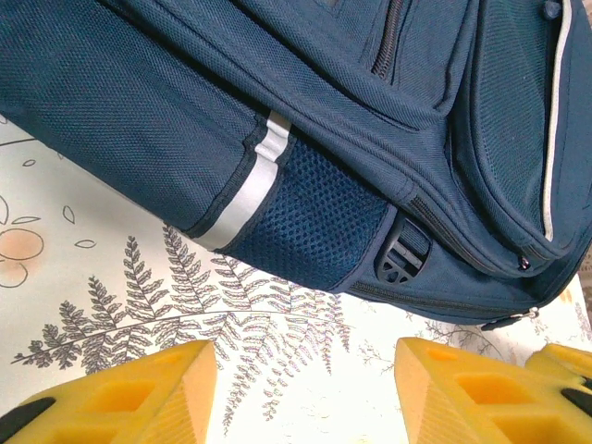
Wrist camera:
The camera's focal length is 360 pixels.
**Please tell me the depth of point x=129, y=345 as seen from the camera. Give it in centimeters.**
13.5 centimeters.

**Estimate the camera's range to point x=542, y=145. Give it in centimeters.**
22.6 centimeters.

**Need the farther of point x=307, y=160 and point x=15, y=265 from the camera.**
Point x=307, y=160.

